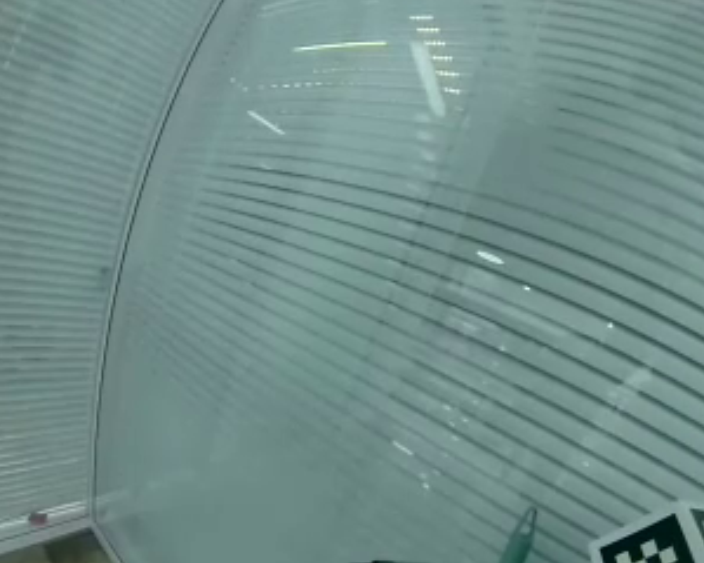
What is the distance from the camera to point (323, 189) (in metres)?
0.464

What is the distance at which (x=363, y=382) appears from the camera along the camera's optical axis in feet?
1.266

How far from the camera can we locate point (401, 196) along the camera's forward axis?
1.342 ft

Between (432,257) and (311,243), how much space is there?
15.7 cm

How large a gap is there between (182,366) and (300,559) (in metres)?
0.364

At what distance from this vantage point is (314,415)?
0.409 m

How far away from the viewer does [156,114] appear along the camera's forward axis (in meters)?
0.695

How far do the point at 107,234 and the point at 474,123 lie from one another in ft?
2.278

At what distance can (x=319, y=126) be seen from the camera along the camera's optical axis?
0.491 metres

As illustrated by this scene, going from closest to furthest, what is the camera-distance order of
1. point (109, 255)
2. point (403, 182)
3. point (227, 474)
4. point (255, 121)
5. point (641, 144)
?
point (641, 144), point (403, 182), point (227, 474), point (255, 121), point (109, 255)

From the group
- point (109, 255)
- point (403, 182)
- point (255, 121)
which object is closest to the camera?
point (403, 182)

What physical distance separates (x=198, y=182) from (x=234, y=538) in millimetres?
593

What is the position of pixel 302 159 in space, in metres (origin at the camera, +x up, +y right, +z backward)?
(0.167, -0.066, -0.494)

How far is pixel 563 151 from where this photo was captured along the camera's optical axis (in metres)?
0.328

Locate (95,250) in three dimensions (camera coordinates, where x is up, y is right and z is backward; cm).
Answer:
(9.0, -51.9, -66.4)

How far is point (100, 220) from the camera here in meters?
0.660

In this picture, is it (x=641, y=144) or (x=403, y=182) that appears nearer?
(x=641, y=144)

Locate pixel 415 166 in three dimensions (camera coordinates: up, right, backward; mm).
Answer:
(131, 69, -407)

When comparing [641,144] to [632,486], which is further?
[641,144]

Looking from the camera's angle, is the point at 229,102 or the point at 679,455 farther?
the point at 229,102

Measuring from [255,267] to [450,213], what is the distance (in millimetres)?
272

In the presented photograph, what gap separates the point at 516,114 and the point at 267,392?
17.38 inches

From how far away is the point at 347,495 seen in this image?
1.197ft
